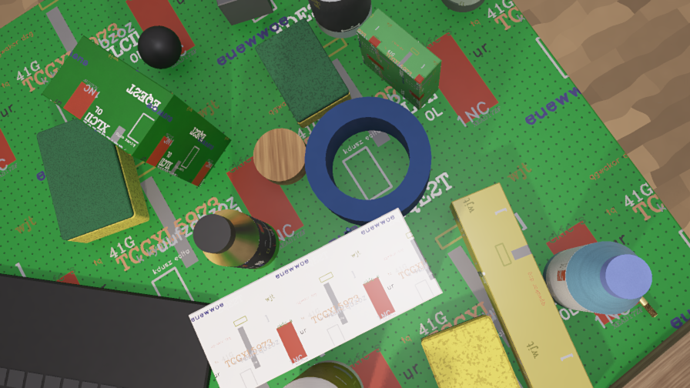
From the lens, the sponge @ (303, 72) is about 583 millimeters away.
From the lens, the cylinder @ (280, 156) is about 576 millimeters away.
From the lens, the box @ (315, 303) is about 358 millimeters away.
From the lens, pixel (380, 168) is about 588 millimeters away.
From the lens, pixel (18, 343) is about 590 millimeters away.
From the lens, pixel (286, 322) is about 358 millimeters away.
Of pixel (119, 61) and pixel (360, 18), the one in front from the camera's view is pixel (119, 61).
